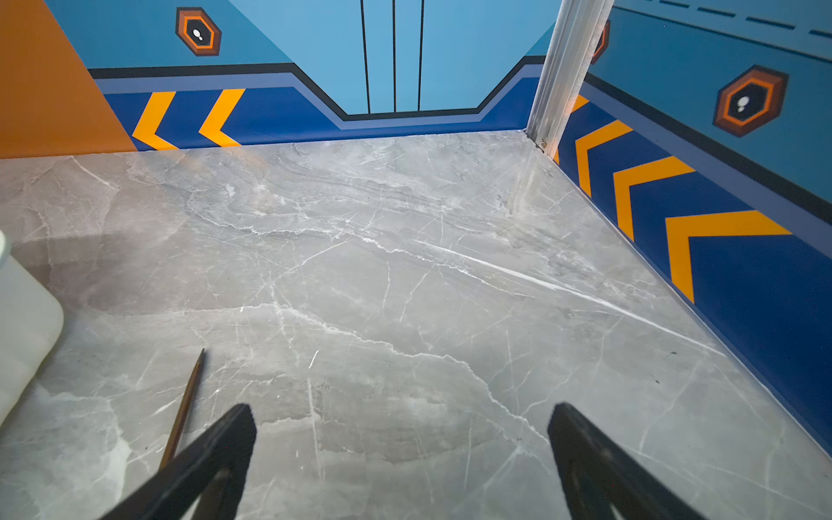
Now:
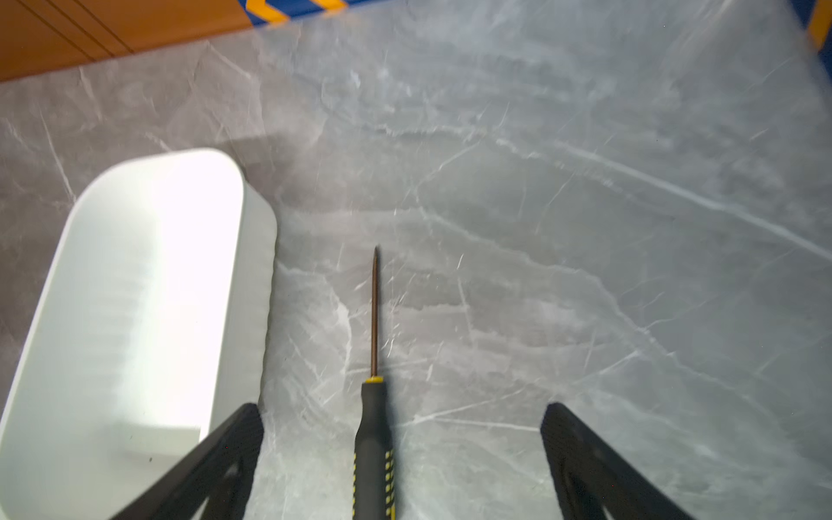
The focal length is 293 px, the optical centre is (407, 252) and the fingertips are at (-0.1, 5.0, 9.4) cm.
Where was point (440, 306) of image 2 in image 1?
[279, 422]
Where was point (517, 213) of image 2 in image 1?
[381, 302]
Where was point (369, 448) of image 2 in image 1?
out of view
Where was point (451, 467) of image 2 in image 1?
out of view
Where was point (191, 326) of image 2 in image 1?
out of view
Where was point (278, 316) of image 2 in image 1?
out of view
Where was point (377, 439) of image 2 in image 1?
out of view
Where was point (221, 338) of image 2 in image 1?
out of view
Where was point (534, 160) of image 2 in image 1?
[398, 253]
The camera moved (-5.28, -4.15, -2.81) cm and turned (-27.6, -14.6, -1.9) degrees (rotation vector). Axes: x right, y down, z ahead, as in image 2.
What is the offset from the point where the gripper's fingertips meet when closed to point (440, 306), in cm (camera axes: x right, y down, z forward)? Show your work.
In image 1: (279, 422)
Lens distortion: small
With the camera's turn undone = (279, 422) rotated by (27.6, 14.6, 1.9) degrees = (370, 257)
Disparity in x = 370 - 440 = -70 px
Pixels from centre = 370 - 407 = -37 px
Depth = (focal length * move right - pixels from centre * move ahead) / disparity = (293 * (-5.28) - (-37) * (-2.81)) / (-70) = (-1547.04 - 103.97) / (-70) = -1651.01 / (-70) = 23.6 cm
Right of the camera: about 2.7 cm
Down from the camera: about 4.1 cm
From the fingertips = (right, down, depth) - fingertips = (2.7, 4.1, 23.6) - (-0.1, 5.0, 9.4) = (2.8, -0.9, 14.2) cm
Would the fingertips close on that exact spot? no
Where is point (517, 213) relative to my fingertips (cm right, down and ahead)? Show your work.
In image 1: (381, 302)
Lens distortion: small
With the camera's turn undone = (381, 302) rotated by (27.6, 14.6, 1.9) degrees = (459, 157)
Disparity in x = 459 - 517 = -58 px
Pixels from centre = 459 - 407 = 52 px
Depth = (focal length * move right - pixels from centre * move ahead) / disparity = (293 * (-5.28) - 52 * (-2.81)) / (-58) = (-1547.04 - (-146.12)) / (-58) = -1400.92 / (-58) = 24.2 cm
Right of the camera: about 9.1 cm
Down from the camera: about -3.0 cm
From the fingertips = (right, down, depth) - fingertips = (9.1, -3.0, 24.2) - (-0.1, 5.0, 9.4) = (9.2, -8.0, 14.8) cm
Would the fingertips close on that exact spot? no
